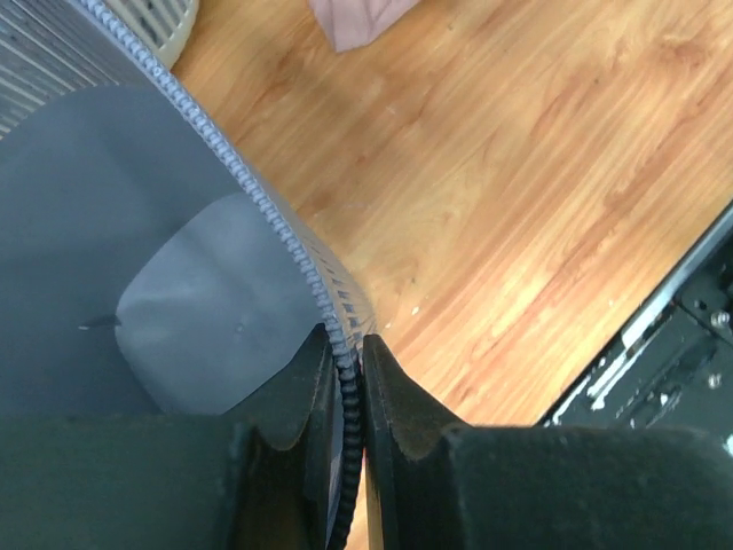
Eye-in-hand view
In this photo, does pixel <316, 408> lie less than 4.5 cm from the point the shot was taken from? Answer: No
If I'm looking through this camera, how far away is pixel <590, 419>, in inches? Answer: Somewhere near 16.3 in.
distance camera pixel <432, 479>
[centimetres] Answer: Close to 4.2 cm.
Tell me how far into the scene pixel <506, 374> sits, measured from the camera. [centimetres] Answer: Roughly 42.0 cm from the viewpoint.
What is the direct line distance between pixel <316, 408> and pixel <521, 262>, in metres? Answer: Approximately 0.369 m.
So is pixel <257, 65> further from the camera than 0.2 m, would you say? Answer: Yes
